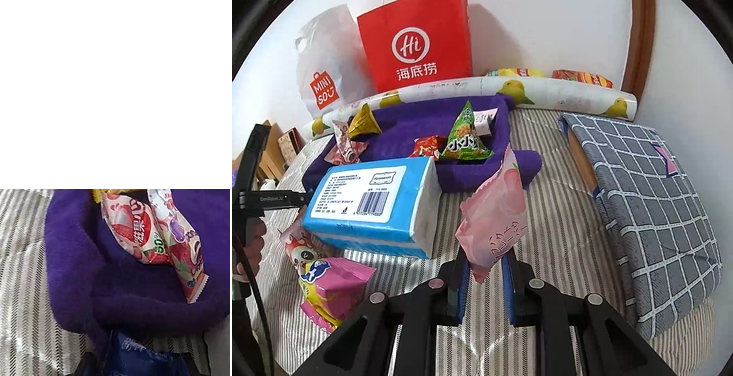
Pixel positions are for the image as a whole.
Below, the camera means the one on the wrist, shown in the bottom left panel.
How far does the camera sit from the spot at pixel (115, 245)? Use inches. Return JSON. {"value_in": 6.6}
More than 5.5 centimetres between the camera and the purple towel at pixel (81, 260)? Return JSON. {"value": true}
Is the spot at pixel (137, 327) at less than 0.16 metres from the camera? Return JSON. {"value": true}
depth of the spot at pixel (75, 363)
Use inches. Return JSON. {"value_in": 4.8}
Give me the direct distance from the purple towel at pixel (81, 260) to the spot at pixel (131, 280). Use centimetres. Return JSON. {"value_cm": 5.2}
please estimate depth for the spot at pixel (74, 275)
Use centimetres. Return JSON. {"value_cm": 10.5}
